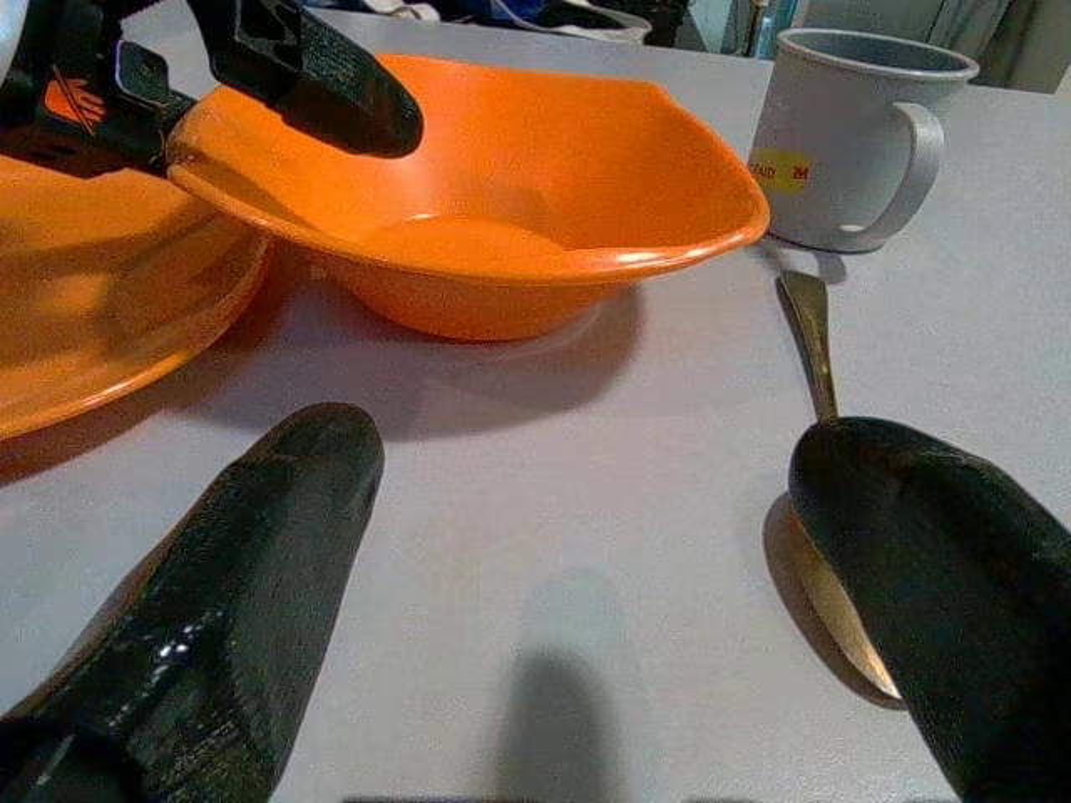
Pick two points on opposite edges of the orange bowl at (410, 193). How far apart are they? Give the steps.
Physical span: about 14.9 cm
Opposite edges: (170, 167), (762, 233)
Span in pixels = sqrt((762 - 170)^2 + (233 - 167)^2) = 596 px
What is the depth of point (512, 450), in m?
0.185
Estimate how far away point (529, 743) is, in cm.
12.2
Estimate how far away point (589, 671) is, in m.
0.134
